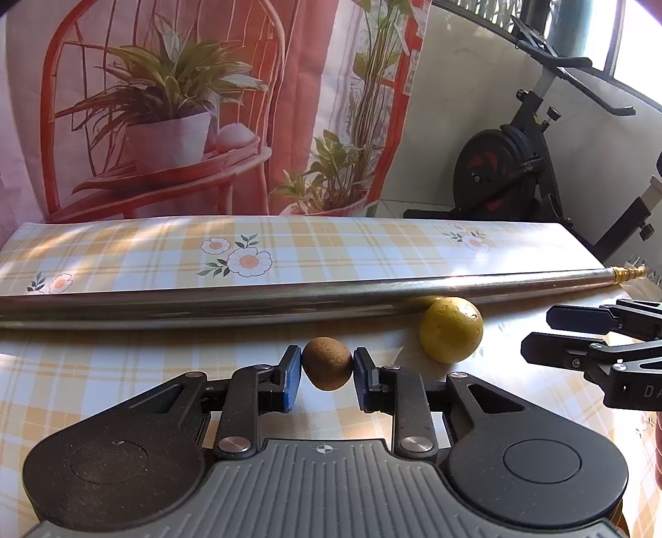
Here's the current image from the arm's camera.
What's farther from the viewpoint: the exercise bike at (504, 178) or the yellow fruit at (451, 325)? The exercise bike is more distant.
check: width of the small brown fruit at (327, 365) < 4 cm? Yes
